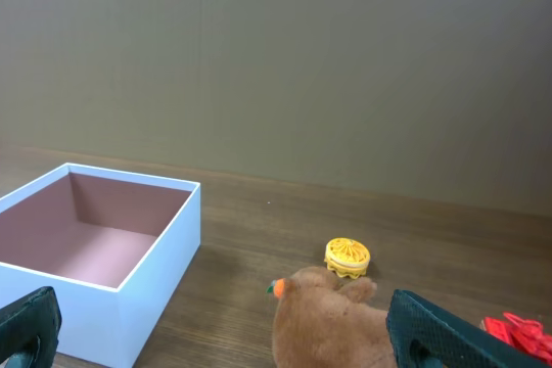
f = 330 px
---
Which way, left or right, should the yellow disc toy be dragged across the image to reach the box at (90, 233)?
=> Left
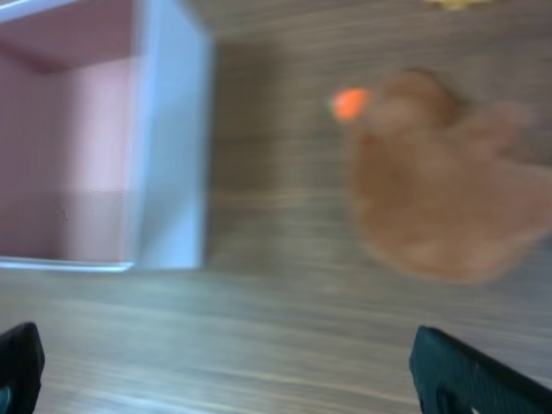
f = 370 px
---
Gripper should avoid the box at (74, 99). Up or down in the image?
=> Down
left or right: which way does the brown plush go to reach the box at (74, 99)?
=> Left
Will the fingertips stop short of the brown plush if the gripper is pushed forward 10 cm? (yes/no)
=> No
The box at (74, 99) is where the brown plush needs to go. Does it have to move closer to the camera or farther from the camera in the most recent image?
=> Farther
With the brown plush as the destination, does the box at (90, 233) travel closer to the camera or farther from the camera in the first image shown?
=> Closer
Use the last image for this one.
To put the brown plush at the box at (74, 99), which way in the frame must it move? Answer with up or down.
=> Up
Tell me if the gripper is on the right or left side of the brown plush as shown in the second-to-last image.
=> Left
